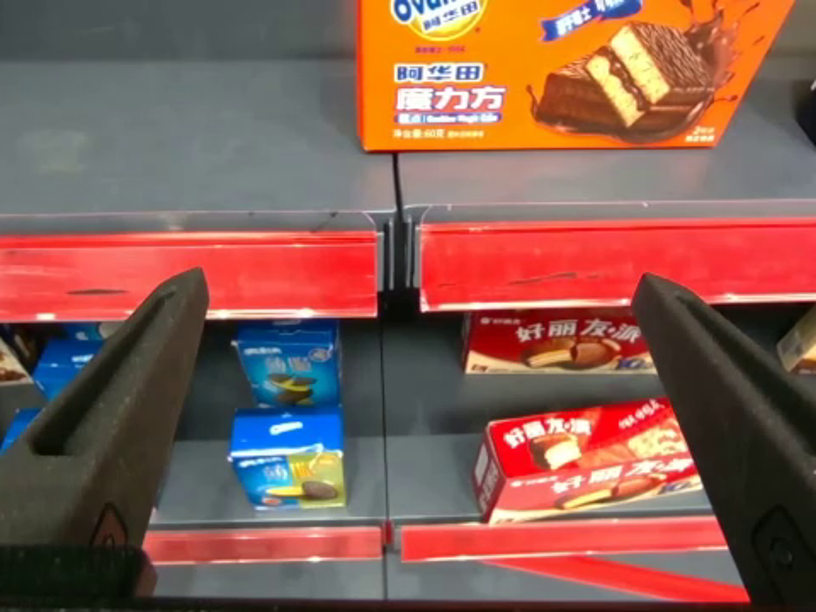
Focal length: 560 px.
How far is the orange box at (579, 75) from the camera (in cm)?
25.1
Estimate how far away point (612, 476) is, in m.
0.52
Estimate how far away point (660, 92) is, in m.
0.26
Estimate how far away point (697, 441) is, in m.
0.10
